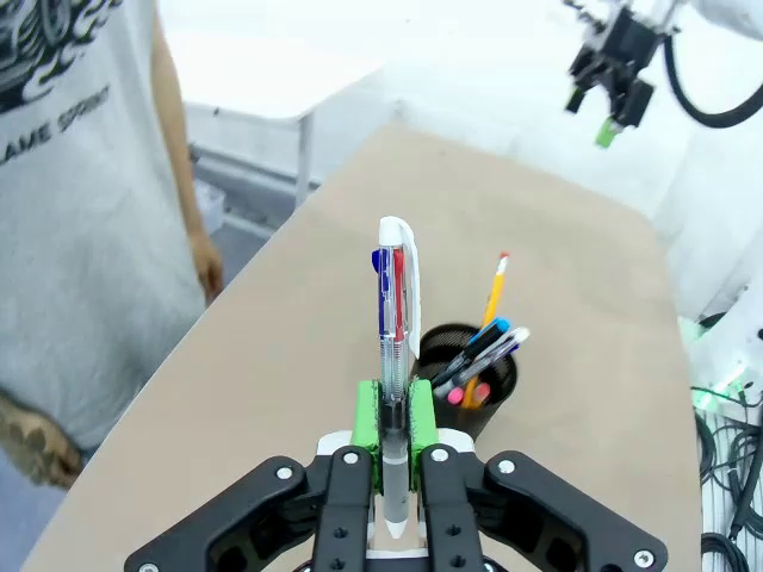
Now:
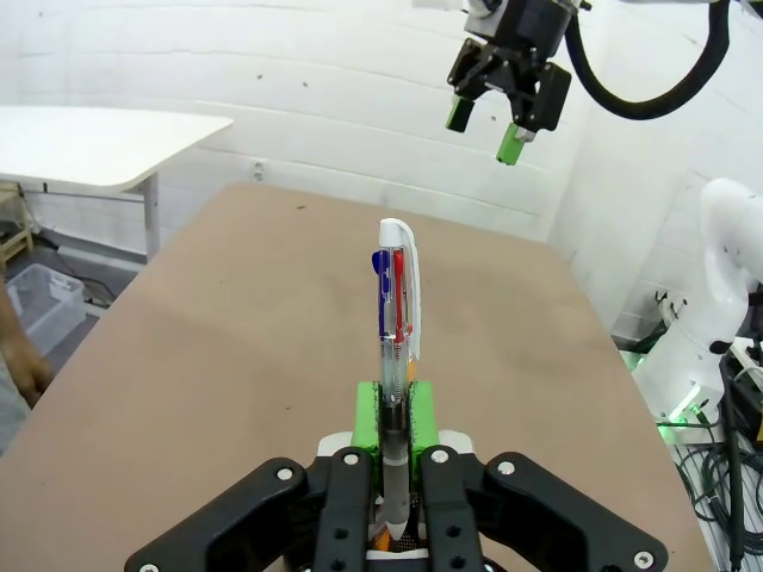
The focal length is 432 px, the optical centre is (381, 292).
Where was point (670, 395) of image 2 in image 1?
[719, 368]
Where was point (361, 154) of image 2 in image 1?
[495, 105]
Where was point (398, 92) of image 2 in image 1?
[534, 53]
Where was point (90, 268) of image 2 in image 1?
[231, 182]
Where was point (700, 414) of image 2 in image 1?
[741, 392]
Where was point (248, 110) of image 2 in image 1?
[393, 53]
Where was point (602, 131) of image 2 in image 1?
hidden
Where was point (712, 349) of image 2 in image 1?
[759, 335]
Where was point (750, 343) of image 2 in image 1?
out of view
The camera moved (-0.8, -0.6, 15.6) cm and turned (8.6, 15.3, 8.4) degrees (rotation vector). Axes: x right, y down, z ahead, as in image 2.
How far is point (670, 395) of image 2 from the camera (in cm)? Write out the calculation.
Match in image 1: (719, 368)
Lens distortion: too large to triangulate
Depth by eye ≈ 58.1 cm
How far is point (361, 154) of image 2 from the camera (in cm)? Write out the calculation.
Match in image 1: (495, 105)
Lens distortion: too large to triangulate
Depth by eye ≈ 154.9 cm
